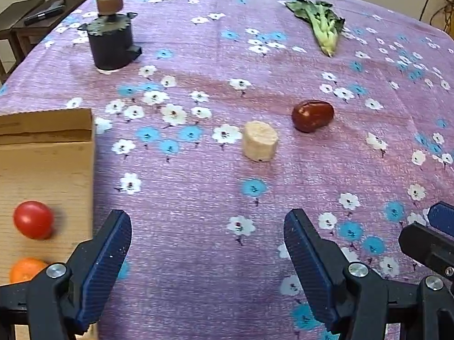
Q1. width of the cork-like knob at (260, 139) in inches? Digits only.
A1. 1.2

Q2. How far into the scene is the red tomato at (31, 217), counting from the camera in inches? Digits only.
A2. 6.8

Q3. What's the camera depth reading for the cork-like knob at (260, 139) in inches? Digits only.
A3. 9.6

Q4. From where the camera stands, is the green vegetable at (318, 13) or the cardboard box at (39, 155) closer?
A4. cardboard box

